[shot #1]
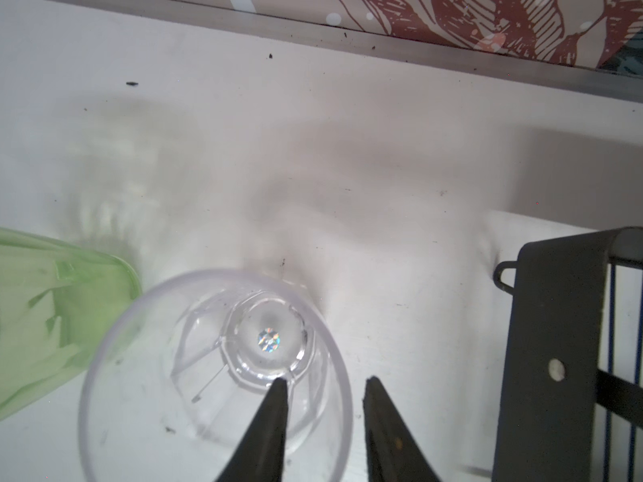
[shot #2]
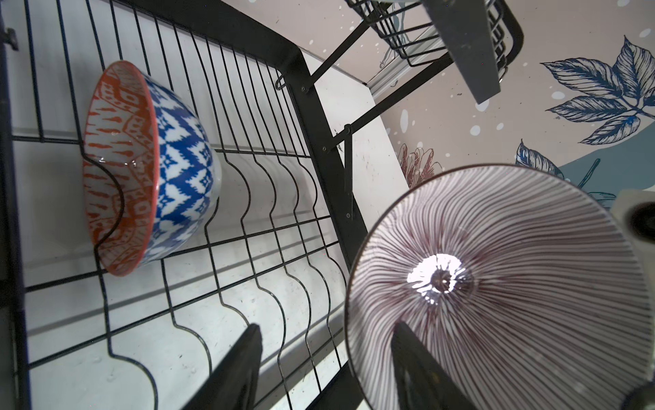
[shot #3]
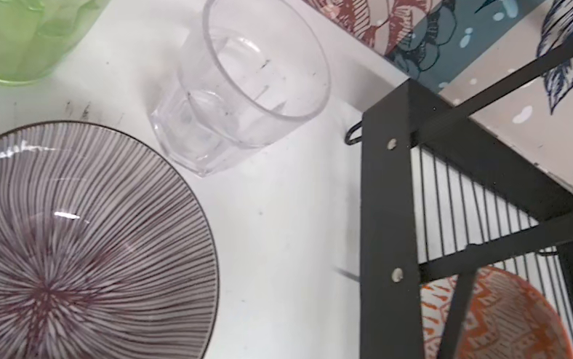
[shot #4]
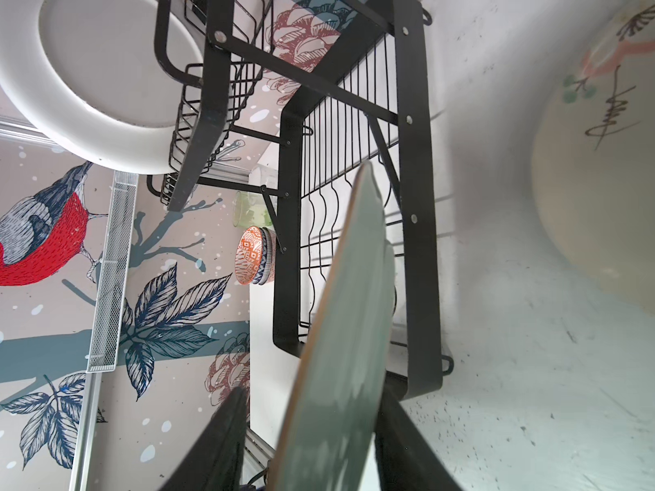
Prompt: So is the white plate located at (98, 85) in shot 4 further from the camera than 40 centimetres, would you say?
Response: No

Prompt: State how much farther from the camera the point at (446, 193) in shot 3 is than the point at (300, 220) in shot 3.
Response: Roughly 10.0 centimetres

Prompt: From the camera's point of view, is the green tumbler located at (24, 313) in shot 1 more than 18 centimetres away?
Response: No

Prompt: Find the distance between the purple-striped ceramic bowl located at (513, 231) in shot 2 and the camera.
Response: Roughly 10.5 centimetres

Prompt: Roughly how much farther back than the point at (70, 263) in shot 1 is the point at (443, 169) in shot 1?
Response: Roughly 5.1 centimetres

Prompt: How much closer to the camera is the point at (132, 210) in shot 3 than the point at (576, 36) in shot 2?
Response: 23.1 centimetres

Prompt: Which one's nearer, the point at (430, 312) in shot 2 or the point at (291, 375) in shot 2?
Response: The point at (430, 312) in shot 2

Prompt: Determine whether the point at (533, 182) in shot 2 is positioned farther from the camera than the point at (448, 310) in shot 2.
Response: No

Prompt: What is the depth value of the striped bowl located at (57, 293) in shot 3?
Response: Roughly 22.1 centimetres

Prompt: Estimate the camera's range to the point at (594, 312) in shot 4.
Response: Roughly 20.4 centimetres

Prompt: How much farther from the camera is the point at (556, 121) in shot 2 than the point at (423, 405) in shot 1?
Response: 32.3 centimetres

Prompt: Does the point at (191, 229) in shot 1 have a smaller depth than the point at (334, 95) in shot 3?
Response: Yes

